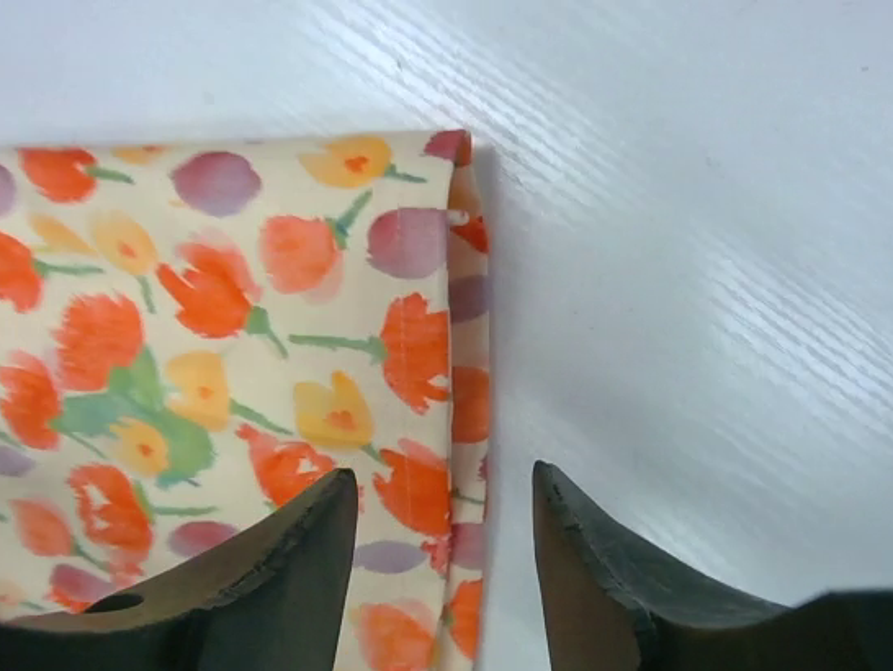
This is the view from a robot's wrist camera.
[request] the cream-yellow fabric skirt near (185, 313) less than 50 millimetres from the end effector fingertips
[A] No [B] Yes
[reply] A
